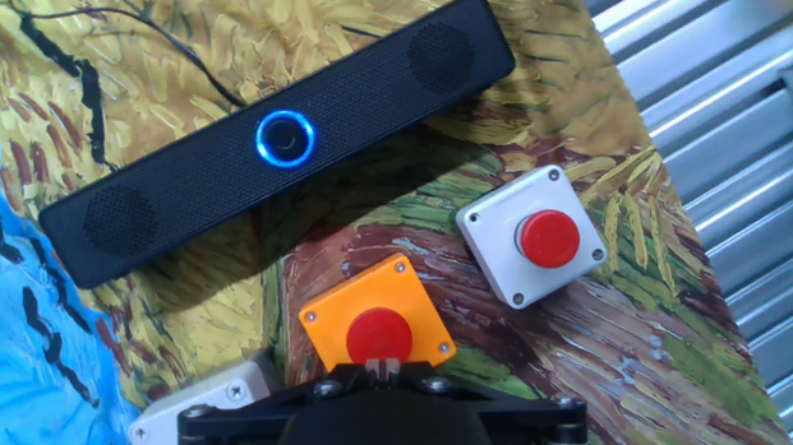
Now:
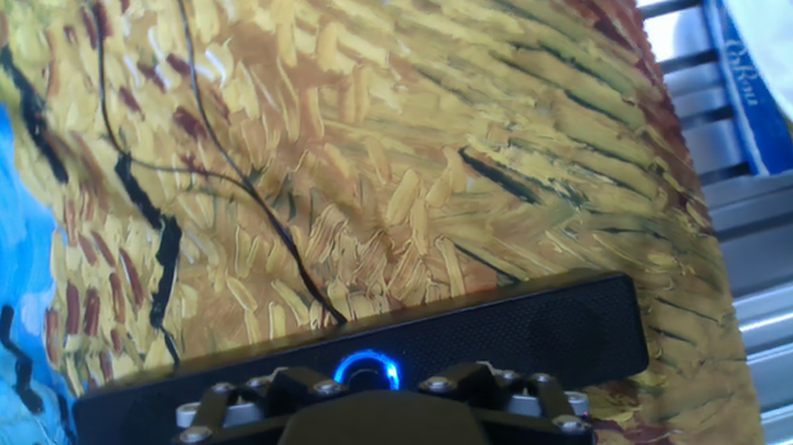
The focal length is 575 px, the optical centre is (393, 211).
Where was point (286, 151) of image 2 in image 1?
out of view
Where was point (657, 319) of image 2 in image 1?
[529, 48]
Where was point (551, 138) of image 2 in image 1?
out of view
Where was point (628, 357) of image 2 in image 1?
[496, 62]
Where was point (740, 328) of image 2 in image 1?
[602, 38]
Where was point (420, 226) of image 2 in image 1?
[307, 17]
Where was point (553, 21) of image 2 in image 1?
out of view
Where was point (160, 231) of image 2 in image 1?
[79, 77]
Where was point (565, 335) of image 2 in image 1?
[439, 56]
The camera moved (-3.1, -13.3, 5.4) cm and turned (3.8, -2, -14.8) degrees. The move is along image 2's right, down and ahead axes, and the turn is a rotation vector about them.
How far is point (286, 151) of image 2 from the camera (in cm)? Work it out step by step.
Same point in image 1: out of view, so can't triangulate
Estimated depth ≈ 37.9 cm
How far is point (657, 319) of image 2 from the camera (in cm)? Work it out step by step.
Same point in image 1: (529, 48)
Lens distortion: small
Without the rotation = (529, 48) rotated by (-3.8, 2, 14.8) degrees = (580, 129)
Shift in y = 129 - 319 = -190 px
Pixels from centre = 129 - 211 = -82 px
Depth = (focal length · move down - pixels from centre · move ahead) / shift = (575 · (-13.3) - (-82) · 5.4) / (-190) = (-7647.5 - (-442.8)) / (-190) = -7204.7 / (-190) = 37.9 cm
